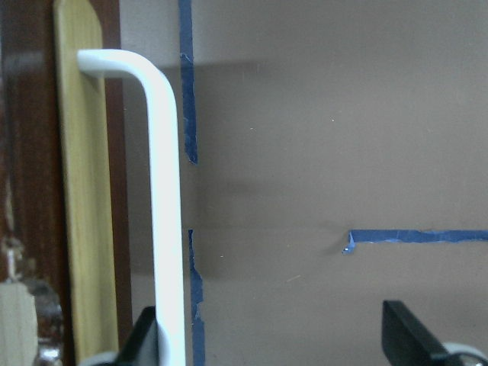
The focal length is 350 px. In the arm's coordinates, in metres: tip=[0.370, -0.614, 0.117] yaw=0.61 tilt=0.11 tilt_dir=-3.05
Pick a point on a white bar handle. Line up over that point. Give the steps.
White bar handle: at (95, 62)
Spot straight below the gripper: (276, 251)
Offset right in the picture ≈ -0.065 m
Offset up in the picture ≈ 0.106 m
Picture right, in the arm's axes = (cos(yaw), sin(yaw)) = (cos(0.61), sin(0.61)) = (0.820, 0.573)
Picture up, in the arm's axes = (-sin(yaw), cos(yaw)) = (-0.573, 0.820)
Move = offset right × picture right + offset up × picture up = -0.065 × (0.820, 0.573) + 0.106 × (-0.573, 0.820) = (-0.114, 0.050) m
Target = tip + move = (0.370, -0.614) + (-0.114, 0.050) = (0.256, -0.564) m
Length of the move = √((-0.114)² + 0.050²) = 0.124 m
Lined up before moving (within 0.02 m)? 0.124 ≥ 0.02, so no
